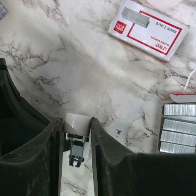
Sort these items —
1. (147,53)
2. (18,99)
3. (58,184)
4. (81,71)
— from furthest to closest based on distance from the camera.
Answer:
(81,71)
(147,53)
(18,99)
(58,184)

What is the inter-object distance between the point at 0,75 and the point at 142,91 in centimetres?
14.2

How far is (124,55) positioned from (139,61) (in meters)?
0.017

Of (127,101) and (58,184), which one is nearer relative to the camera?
(58,184)

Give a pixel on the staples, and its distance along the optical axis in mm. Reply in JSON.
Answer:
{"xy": [180, 128], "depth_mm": 192}

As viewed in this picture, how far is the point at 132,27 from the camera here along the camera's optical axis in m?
0.176

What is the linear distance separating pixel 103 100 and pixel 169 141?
0.083 m

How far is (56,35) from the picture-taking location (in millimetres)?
206

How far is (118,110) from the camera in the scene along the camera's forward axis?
0.680ft

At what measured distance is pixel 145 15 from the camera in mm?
173

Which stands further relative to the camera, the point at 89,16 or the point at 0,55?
the point at 0,55

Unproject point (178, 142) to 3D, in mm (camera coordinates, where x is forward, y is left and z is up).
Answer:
(195, -85, -48)

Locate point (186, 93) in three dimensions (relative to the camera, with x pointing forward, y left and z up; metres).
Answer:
(0.192, -0.092, 0.005)

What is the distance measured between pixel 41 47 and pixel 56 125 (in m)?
0.128

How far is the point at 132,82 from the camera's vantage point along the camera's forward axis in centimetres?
20.0

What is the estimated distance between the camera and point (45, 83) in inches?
8.56

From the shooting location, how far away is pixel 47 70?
0.703 feet

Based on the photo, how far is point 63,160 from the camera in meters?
0.230
